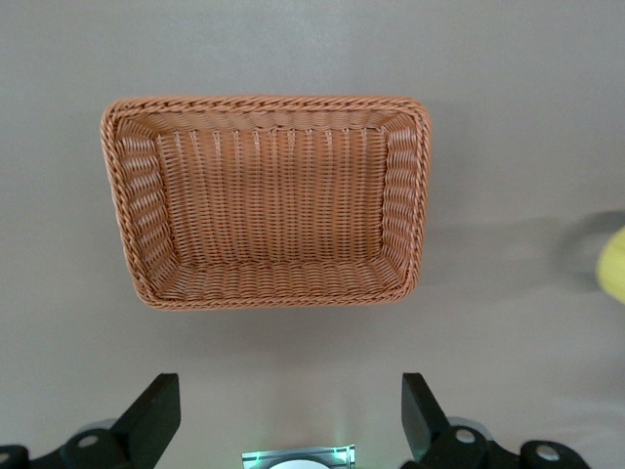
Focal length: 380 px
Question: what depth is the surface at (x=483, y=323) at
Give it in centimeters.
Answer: 57.1

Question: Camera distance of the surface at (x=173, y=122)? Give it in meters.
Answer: 0.415

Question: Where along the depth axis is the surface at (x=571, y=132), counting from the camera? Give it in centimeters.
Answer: 47.3

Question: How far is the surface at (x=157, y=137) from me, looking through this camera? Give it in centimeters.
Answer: 43.8

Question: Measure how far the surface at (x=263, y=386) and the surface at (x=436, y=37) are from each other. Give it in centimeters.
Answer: 53.1

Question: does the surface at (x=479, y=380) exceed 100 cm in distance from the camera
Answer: no

